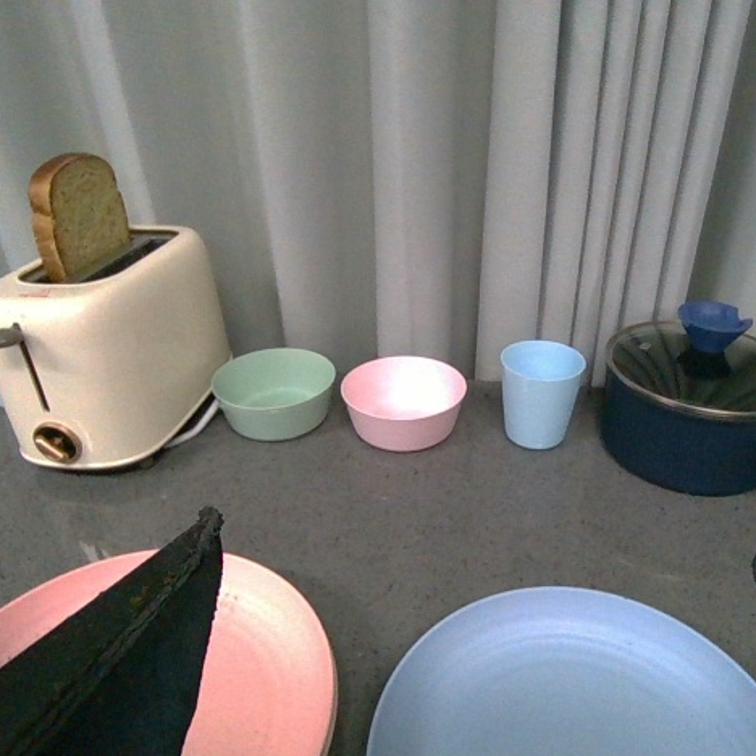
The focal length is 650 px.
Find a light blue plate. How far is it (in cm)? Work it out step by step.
Position in the image: (540, 679)
Edges: (388, 681), (753, 681)
Size in the image = 753 - 388 = 365 px
Physical size ≈ 20.9 cm
Distance = focal length * physical size / size in the image = 650 * 20.9 / 365 = 37.2 cm
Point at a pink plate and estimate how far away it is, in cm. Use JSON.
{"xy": [267, 701], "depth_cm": 36.8}
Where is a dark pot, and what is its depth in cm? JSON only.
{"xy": [701, 399], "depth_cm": 51.2}
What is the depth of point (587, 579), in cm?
46.5
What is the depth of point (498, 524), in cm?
51.3
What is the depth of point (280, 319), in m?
0.747
